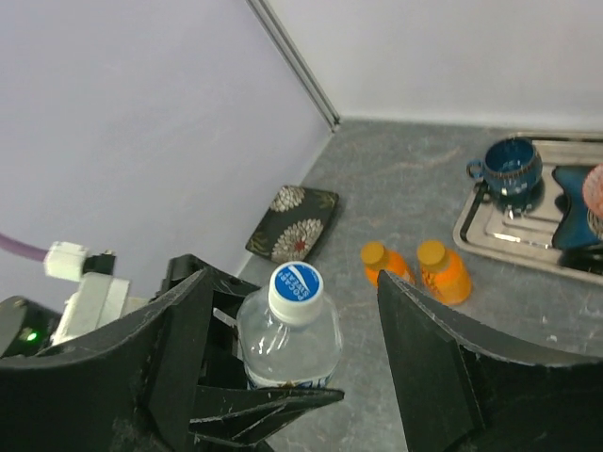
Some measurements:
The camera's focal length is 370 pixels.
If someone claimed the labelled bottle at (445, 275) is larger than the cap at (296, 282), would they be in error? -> no
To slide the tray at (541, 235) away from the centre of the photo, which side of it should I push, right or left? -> left
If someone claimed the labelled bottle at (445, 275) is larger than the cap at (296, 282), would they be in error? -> no
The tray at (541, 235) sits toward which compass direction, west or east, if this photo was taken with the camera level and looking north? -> east
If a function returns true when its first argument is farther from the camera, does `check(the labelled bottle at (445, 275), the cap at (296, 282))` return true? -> yes
